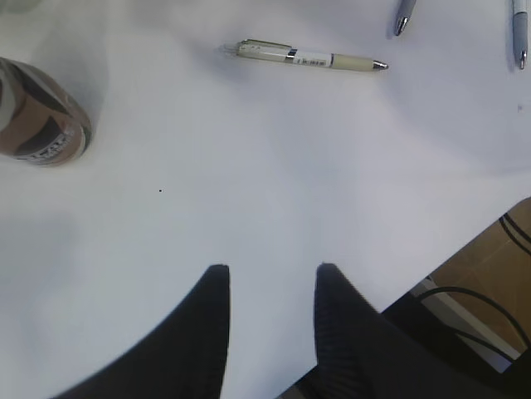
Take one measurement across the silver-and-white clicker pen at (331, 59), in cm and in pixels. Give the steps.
Actual size: about 14.5 cm
Opposite edges: (229, 45), (388, 68)
Size in pixels = sqrt((388 - 229)^2 + (68 - 45)^2) = 161 px
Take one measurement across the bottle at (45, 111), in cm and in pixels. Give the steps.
Actual size: about 6.4 cm
Opposite edges: (45, 74), (45, 165)
Size in pixels = 165 - 74 = 91 px
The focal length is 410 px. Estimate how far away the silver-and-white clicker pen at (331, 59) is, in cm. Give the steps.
Distance = focal length * actual size / size in pixels = 410 * 14.5 / 161 = 36.9 cm
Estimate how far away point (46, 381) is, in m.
0.312
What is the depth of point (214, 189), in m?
0.345
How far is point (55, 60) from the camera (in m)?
0.333
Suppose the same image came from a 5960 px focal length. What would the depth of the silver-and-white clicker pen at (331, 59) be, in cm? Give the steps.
Distance = focal length * actual size / size in pixels = 5960 * 14.5 / 161 = 536.8 cm
